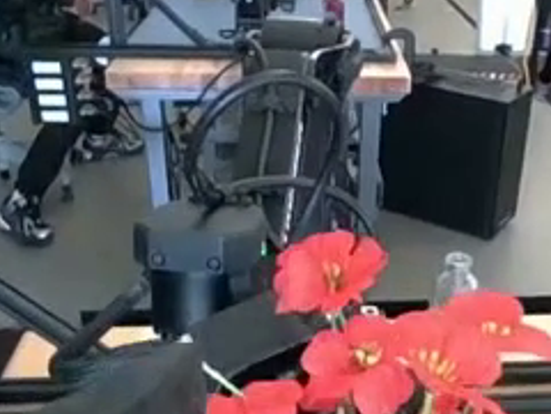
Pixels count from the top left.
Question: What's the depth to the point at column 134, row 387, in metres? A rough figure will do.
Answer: Depth: 0.09 m.

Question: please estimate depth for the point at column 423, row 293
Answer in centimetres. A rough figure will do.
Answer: 241 cm from the camera.

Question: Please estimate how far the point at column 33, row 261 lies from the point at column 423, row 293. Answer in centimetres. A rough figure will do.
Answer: Around 136 cm, point to point.

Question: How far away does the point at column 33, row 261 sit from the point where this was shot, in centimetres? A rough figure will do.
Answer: The point at column 33, row 261 sits about 274 cm away.

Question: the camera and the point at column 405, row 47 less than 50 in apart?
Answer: No.

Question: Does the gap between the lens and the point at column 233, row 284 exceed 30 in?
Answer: No.

